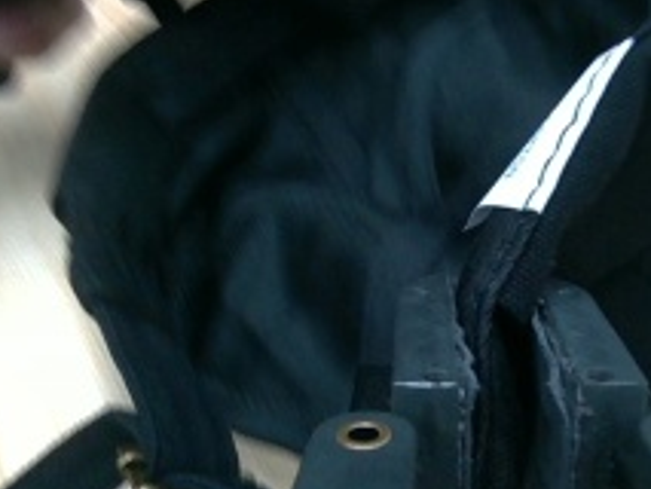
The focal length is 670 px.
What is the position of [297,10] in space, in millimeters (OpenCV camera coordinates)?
(-7, -72, 214)

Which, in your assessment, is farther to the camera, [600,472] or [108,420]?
[108,420]

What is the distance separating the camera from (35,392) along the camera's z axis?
8.16 inches

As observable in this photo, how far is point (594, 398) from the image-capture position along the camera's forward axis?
69 millimetres

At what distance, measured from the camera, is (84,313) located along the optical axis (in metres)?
0.225

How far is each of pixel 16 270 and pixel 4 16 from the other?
0.272ft

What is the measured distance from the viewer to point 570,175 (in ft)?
0.295

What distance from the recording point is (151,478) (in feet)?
0.566

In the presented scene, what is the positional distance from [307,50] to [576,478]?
17.8 cm

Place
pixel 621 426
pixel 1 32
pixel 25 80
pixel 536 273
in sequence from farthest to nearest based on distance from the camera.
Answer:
1. pixel 25 80
2. pixel 1 32
3. pixel 536 273
4. pixel 621 426

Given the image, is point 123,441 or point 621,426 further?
point 123,441

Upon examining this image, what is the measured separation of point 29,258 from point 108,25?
15.6 centimetres

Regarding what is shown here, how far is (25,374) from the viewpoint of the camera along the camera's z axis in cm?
21.2

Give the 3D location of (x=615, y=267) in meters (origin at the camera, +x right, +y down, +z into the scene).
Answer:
(0.055, 0.004, 0.119)

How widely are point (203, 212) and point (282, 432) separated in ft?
0.258

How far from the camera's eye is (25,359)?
0.710ft

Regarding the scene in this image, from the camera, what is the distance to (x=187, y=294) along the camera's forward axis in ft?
0.693

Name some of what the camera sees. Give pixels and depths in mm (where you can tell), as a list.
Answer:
- band (496,365)
- white label (557,142): 92 mm
